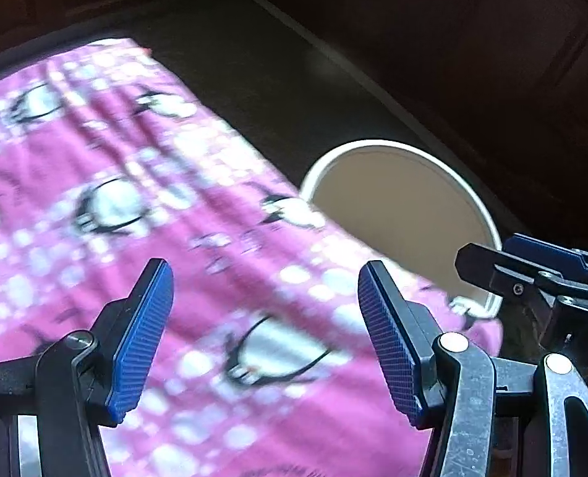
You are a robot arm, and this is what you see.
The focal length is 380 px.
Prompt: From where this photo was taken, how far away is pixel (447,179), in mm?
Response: 476

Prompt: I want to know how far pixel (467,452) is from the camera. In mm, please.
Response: 52

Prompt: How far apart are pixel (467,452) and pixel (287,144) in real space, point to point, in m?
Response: 1.03

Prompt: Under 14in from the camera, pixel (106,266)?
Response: Yes.

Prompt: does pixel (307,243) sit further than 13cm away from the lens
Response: Yes.

